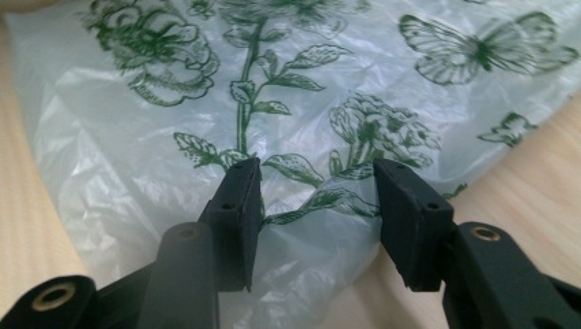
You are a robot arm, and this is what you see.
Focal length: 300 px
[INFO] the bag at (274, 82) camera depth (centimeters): 13
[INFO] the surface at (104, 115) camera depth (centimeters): 12
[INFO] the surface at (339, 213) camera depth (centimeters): 9
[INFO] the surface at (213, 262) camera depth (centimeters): 6
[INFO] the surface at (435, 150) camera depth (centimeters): 10
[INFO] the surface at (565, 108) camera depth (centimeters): 12
